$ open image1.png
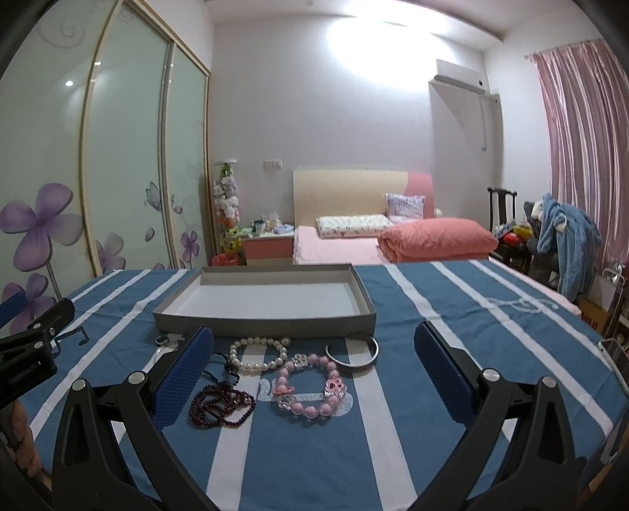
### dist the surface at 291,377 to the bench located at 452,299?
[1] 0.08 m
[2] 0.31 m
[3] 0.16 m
[2] 0.31 m

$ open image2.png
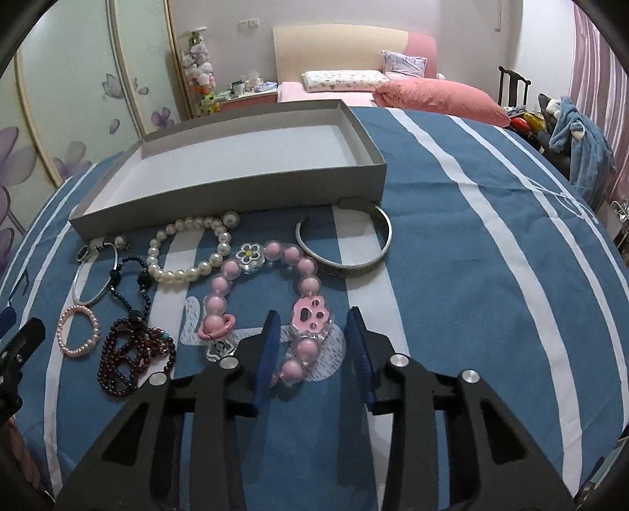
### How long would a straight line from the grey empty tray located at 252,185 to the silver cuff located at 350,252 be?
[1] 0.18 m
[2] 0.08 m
[2] 0.08 m

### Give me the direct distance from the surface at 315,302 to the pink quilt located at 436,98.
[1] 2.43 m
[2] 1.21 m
[2] 1.21 m

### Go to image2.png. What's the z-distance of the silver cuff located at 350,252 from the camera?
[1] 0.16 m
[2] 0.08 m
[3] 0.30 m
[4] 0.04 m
[1] 0.16 m

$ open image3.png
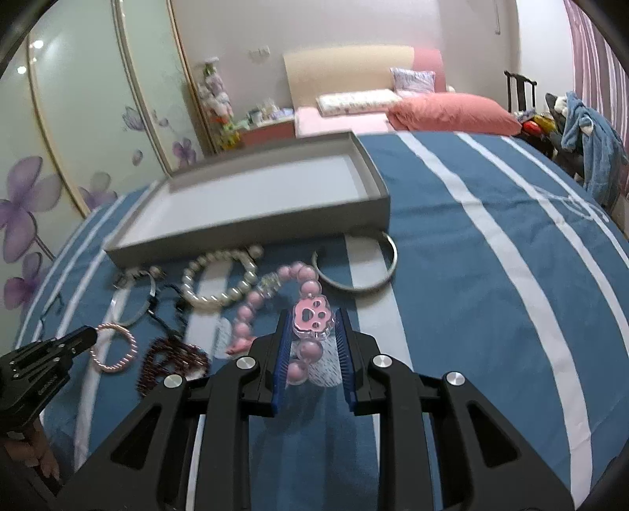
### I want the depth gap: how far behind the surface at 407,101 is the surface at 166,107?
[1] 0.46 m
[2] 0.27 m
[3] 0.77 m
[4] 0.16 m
[2] 0.27 m

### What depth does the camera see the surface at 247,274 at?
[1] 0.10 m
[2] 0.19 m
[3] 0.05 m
[2] 0.19 m

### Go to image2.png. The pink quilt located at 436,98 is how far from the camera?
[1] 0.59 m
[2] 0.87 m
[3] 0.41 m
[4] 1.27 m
[2] 0.87 m

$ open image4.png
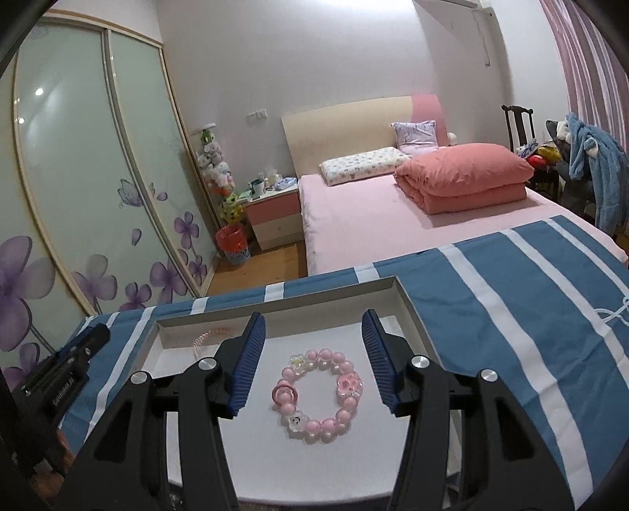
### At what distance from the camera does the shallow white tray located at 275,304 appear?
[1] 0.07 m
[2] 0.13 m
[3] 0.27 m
[3] 0.27 m

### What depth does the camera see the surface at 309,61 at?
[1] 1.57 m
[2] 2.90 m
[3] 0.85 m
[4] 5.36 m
[1] 1.57 m

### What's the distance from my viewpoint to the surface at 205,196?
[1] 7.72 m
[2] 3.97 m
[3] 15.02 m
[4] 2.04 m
[4] 2.04 m

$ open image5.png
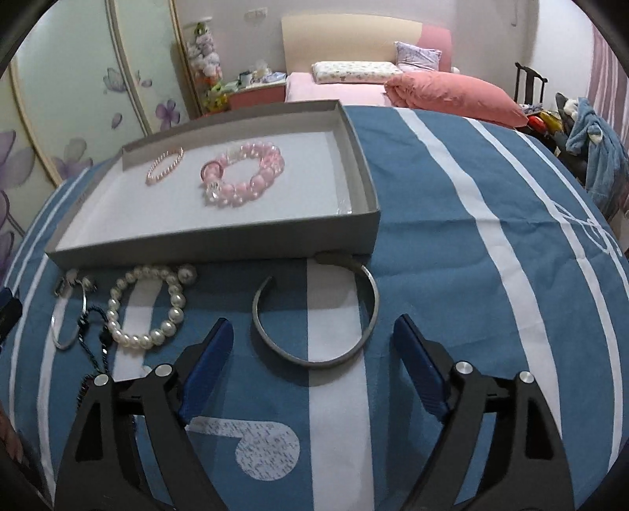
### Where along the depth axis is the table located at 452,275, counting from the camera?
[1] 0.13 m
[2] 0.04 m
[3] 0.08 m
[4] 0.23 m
[1] 0.13 m

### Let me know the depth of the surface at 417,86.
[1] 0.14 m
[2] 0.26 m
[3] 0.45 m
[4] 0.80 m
[4] 0.80 m

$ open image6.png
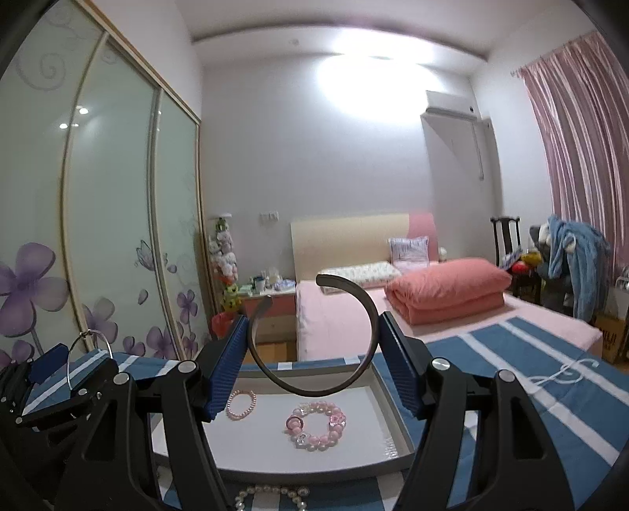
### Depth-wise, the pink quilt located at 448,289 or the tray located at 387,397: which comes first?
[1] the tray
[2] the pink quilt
[1] the tray

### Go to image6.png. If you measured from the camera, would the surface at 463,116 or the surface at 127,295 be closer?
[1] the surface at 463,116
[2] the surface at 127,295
[2] the surface at 127,295

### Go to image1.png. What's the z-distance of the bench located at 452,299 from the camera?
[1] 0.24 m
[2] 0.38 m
[2] 0.38 m

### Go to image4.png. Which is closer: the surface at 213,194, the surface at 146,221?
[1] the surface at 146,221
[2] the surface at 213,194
[1] the surface at 146,221

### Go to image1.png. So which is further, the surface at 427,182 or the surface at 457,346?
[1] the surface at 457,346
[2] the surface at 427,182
[2] the surface at 427,182

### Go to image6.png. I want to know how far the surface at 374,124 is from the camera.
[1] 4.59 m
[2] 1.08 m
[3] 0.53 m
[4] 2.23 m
[4] 2.23 m

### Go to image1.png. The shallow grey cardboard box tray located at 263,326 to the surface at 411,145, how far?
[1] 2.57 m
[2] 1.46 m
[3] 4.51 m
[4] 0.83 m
[1] 2.57 m

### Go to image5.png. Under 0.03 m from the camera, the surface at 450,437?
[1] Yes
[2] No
[2] No

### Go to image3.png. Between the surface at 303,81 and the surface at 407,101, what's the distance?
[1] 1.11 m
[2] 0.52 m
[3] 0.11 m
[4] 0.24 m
[1] 1.11 m

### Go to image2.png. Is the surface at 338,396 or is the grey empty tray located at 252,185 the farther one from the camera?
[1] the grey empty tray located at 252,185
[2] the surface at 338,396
[1] the grey empty tray located at 252,185

